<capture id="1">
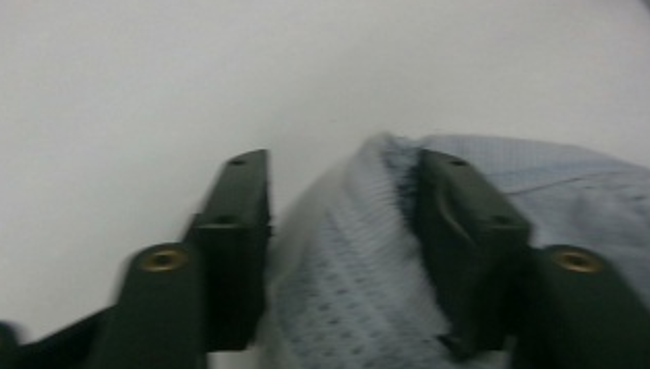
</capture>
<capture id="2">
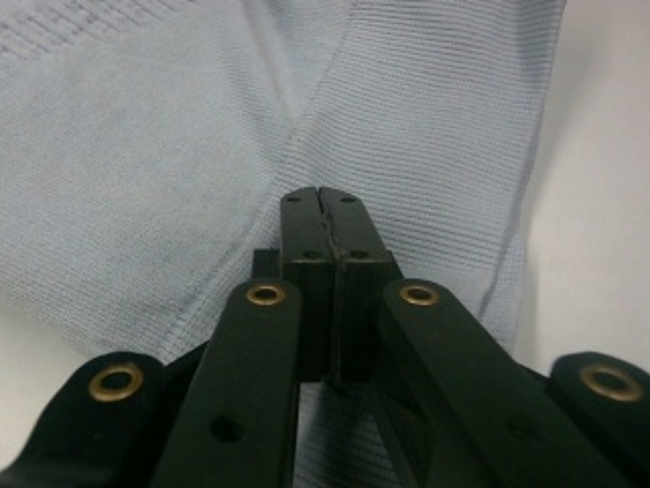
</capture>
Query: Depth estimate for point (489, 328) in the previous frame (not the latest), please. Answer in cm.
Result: Approx. 7.9 centimetres.
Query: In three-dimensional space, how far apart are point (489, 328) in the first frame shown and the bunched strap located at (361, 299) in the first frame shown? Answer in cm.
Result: Approx. 2.4 centimetres.
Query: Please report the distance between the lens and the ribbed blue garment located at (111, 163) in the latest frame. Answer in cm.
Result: Approx. 11.9 centimetres.
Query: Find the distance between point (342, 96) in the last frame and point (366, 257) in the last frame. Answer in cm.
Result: Approx. 6.3 centimetres.
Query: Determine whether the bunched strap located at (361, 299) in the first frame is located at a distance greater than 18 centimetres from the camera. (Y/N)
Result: N.
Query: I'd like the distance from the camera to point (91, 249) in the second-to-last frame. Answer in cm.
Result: Approx. 11.2 centimetres.
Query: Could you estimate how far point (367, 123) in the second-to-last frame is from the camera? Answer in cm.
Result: Approx. 12.5 centimetres.
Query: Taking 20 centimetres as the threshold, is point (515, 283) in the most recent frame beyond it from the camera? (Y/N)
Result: N.
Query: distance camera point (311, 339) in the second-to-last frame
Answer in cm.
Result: Approx. 8.5 centimetres.
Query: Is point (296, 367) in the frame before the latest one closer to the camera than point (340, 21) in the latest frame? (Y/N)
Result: Y.
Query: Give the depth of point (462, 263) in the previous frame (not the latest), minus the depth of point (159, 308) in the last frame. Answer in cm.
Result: -2.1 centimetres.
